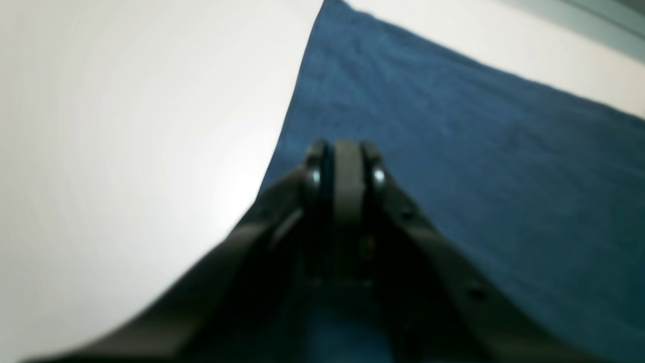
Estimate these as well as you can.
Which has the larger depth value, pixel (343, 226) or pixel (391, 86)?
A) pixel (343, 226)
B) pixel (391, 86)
B
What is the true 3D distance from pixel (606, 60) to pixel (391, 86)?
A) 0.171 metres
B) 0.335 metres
B
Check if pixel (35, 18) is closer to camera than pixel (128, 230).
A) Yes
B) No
B
